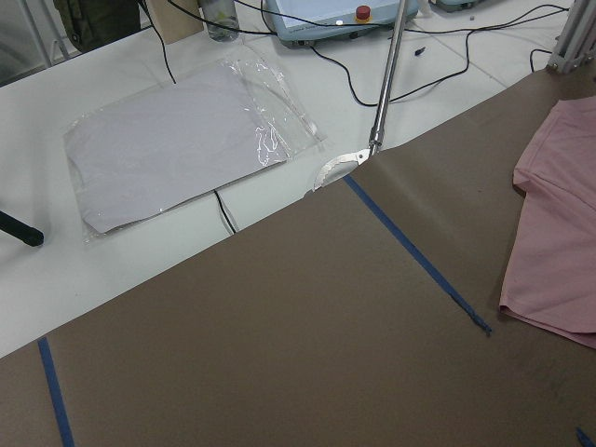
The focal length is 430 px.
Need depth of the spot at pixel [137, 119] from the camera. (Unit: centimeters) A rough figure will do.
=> 80 cm.
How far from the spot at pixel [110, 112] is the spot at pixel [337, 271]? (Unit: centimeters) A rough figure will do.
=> 59 cm.
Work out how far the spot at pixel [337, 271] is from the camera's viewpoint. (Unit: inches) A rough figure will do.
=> 19 in.
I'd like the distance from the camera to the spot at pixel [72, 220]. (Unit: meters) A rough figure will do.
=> 0.69 m.
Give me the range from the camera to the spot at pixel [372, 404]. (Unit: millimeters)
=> 409 mm.
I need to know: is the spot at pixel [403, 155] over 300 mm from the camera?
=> Yes.
